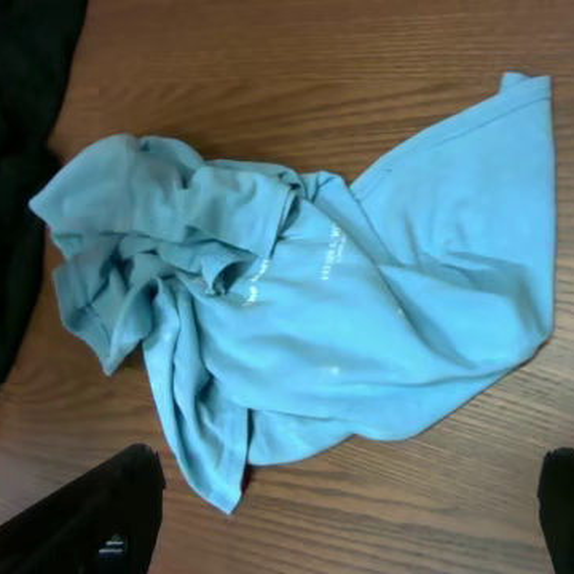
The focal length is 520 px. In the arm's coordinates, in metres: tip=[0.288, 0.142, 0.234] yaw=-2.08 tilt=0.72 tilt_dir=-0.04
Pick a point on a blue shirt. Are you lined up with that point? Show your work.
Blue shirt: at (330, 303)
Going straight down, the gripper lands at: (496, 416)
Gap right in the picture ≈ -0.098 m
Gap up in the picture ≈ 0.071 m
Picture right, in the arm's axes = (cos(yaw), sin(yaw)) = (cos(-2.08), sin(-2.08)) = (-0.487, -0.873)
Picture up, in the arm's axes = (-sin(yaw), cos(yaw)) = (0.873, -0.487)
Move = gap right * picture right + gap up * picture up = -0.098 * (-0.487, -0.873) + 0.071 * (0.873, -0.487) = (0.110, 0.051) m
New position = tip + move = (0.288, 0.142) + (0.110, 0.051) = (0.398, 0.193) m
Length of the move = sqrt(0.110^2 + 0.051^2) = 0.121 m
Lined up (within 0.02 m)? 0.121 >= 0.02, so no
